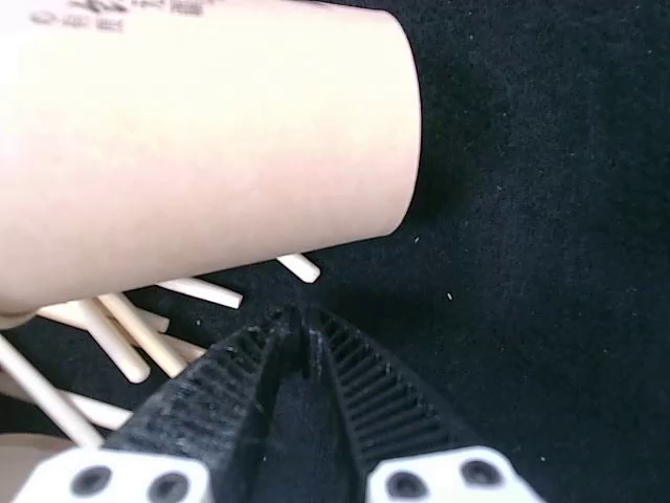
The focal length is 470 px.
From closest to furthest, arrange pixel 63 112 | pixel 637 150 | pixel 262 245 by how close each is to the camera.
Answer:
pixel 63 112
pixel 262 245
pixel 637 150

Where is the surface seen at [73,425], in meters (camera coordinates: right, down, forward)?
(-0.085, 0.055, 0.148)

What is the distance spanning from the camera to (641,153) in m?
0.155

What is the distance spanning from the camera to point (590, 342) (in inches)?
5.98

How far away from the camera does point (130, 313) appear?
14.8 cm

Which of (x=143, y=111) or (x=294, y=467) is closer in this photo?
(x=143, y=111)

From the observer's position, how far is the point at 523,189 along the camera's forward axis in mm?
155

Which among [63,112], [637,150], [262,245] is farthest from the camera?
[637,150]

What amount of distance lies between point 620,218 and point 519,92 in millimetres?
52

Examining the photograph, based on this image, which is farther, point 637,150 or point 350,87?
point 637,150

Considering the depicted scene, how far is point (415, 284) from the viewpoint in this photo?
0.154m

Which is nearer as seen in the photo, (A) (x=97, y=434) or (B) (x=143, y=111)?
(B) (x=143, y=111)

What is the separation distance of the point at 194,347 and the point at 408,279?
0.073 metres

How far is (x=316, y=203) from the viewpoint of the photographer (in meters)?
0.107

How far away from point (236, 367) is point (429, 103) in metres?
0.104

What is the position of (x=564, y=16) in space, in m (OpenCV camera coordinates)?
(0.072, -0.078, 0.156)

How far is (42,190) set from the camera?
82 mm

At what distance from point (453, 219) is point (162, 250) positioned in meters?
0.093

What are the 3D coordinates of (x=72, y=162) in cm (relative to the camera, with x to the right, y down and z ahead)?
(-4.7, -1.5, 8.2)

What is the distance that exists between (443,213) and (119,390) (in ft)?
0.393

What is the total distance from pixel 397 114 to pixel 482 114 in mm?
62

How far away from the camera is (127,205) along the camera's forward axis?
0.089m

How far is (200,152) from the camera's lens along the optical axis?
0.091 meters
